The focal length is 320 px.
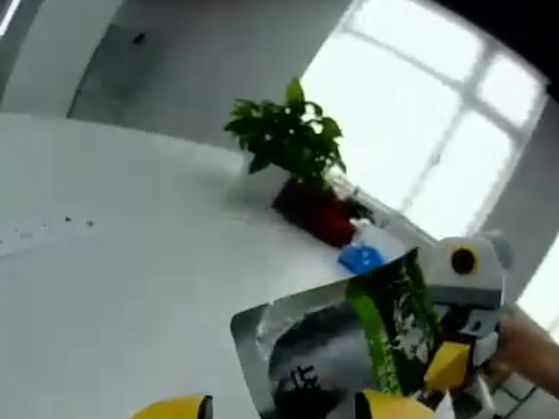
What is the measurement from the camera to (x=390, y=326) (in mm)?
144

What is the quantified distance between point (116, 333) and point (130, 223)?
22.1cm

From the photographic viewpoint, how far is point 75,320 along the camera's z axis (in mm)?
214

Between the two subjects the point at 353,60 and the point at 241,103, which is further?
the point at 353,60

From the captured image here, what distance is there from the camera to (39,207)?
32.5 cm

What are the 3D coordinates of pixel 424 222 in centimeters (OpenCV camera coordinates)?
(106.8, 6.3, 215.8)

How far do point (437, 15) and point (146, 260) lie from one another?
271.6 cm

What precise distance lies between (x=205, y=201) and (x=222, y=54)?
2.090 meters

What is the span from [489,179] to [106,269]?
246.0cm

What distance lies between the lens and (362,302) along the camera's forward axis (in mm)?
139

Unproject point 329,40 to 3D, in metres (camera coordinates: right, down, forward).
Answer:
(0.385, -1.340, 2.205)

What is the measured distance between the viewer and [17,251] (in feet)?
0.775

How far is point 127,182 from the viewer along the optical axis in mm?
558

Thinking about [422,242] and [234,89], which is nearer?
[422,242]

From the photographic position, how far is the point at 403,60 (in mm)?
2081

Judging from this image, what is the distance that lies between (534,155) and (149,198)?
2583 mm

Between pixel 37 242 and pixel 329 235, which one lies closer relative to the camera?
pixel 37 242

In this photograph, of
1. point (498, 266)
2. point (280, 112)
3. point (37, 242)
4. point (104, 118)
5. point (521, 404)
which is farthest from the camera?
point (104, 118)

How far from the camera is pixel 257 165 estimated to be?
0.817 meters

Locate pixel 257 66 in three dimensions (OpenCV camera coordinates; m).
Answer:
(-0.160, -1.131, 2.286)

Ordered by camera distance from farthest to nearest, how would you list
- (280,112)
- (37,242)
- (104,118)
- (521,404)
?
1. (104,118)
2. (521,404)
3. (280,112)
4. (37,242)

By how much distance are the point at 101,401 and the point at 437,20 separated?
282.9cm

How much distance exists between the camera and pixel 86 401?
0.507ft
